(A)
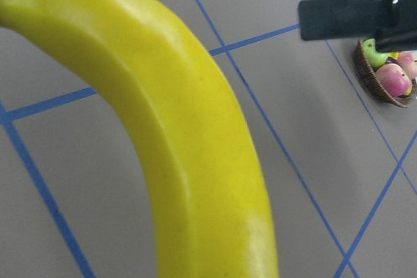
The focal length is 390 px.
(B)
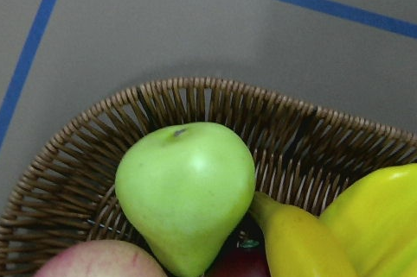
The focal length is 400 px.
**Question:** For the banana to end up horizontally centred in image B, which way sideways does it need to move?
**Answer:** left

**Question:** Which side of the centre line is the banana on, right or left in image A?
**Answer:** left

